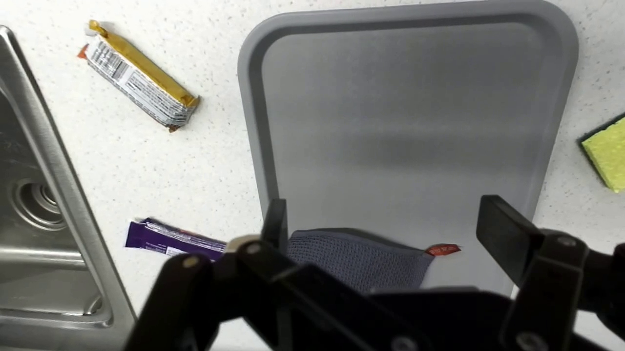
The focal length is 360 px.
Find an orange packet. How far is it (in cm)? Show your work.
Location: (142, 80)
Endpoints: (122, 92), (148, 58)
Span in pixels = sqrt((148 - 122)^2 + (92 - 58)^2) = 43 px
True span: about 4.3 cm
Distance = focal length * true span / span in pixels = 360 * 4.3 / 43 = 36.0 cm
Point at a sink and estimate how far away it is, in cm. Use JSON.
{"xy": [73, 212], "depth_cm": 47.5}
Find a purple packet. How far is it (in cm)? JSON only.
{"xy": [168, 239], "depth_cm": 46.2}
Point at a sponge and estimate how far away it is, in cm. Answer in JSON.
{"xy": [608, 156], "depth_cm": 34.7}
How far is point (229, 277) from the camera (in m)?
0.109
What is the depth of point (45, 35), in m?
0.362
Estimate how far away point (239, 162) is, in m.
0.414
